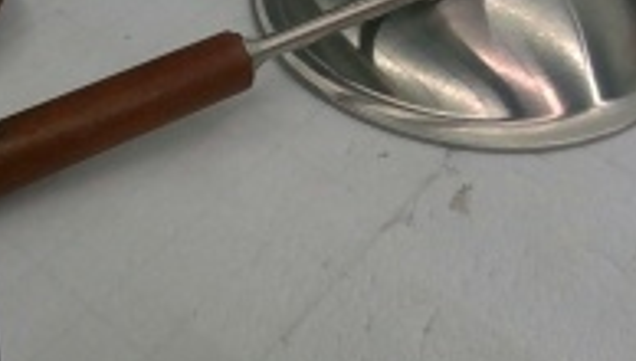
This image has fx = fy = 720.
[INFO] the reddish wooden handle at (37, 152) depth (from camera): 179 mm
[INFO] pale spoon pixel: not visible
[INFO] depth at the surface at (299, 224): 186 mm
